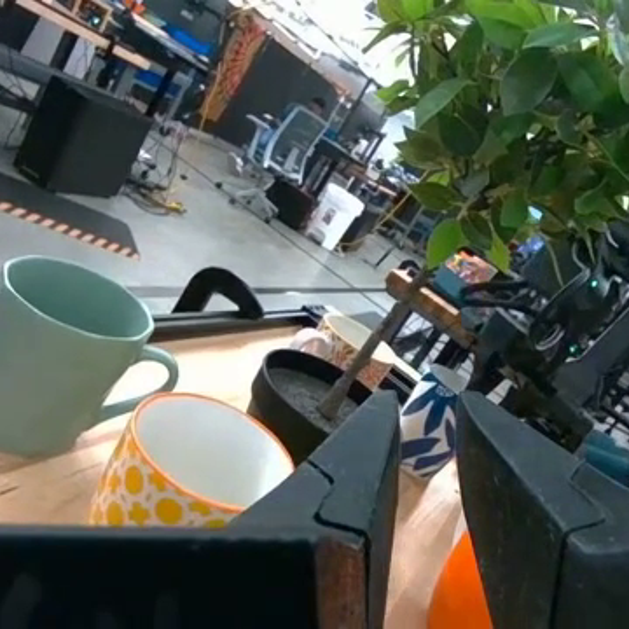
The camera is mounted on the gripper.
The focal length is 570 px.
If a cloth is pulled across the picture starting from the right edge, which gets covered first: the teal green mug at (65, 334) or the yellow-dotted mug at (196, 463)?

The yellow-dotted mug.

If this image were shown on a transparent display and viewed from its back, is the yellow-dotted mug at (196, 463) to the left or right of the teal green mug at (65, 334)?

Left.

